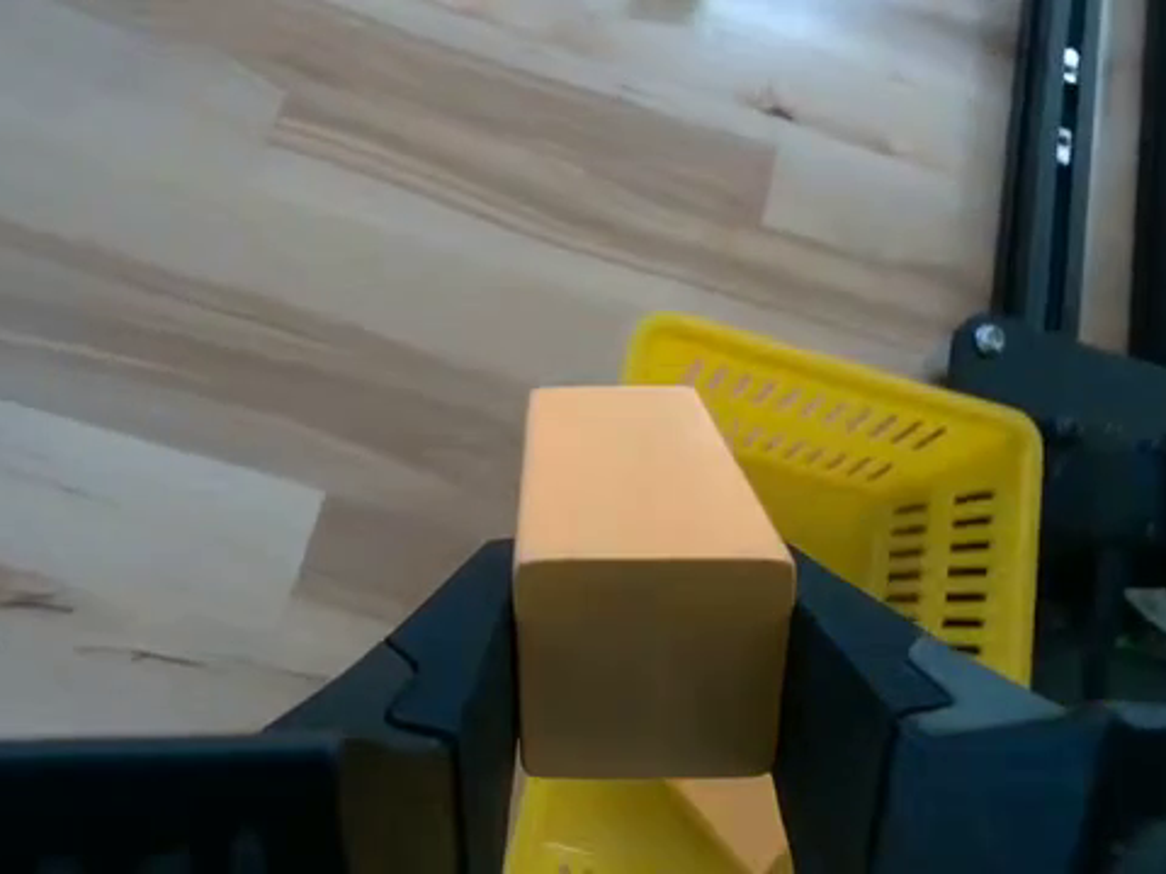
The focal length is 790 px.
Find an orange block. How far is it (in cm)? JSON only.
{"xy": [654, 562], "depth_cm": 8.5}
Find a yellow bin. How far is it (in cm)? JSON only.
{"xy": [892, 464], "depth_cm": 23.8}
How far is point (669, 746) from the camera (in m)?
0.090
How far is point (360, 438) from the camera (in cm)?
24.5
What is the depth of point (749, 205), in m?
0.283
